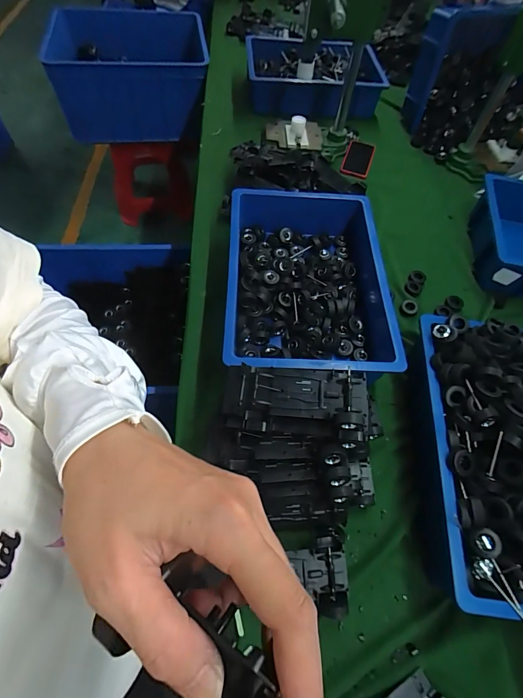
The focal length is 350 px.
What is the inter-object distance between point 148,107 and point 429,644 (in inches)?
73.07

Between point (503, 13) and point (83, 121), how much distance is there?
1601 millimetres

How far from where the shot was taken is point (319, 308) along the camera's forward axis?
0.75m

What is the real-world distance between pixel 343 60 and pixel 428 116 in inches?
16.97

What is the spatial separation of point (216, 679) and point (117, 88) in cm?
183.1

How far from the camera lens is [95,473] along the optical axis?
0.536 feet

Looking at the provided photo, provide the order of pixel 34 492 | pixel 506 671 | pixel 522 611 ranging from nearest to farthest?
1. pixel 34 492
2. pixel 522 611
3. pixel 506 671

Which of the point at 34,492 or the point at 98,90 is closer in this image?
the point at 34,492

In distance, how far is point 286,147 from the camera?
1085 mm

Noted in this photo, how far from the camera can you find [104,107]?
1455 millimetres

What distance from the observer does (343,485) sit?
499mm

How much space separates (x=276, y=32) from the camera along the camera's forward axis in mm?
1665

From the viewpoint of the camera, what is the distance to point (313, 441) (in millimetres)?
503

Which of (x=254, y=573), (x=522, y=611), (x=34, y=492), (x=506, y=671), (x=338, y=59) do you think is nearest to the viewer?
(x=254, y=573)

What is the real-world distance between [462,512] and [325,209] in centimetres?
68.4

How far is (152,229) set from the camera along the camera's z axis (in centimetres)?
197.7

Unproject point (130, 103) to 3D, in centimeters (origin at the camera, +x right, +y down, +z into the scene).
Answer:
(-54.2, -101.8, 144.9)

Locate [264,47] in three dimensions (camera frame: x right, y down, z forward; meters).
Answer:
(0.014, -1.200, 1.382)

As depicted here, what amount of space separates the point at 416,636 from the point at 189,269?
99.2 centimetres

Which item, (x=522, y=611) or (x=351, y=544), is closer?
(x=522, y=611)

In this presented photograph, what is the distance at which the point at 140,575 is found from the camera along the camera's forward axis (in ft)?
0.47

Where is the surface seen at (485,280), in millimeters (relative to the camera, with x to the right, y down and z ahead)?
(581, -178, 905)
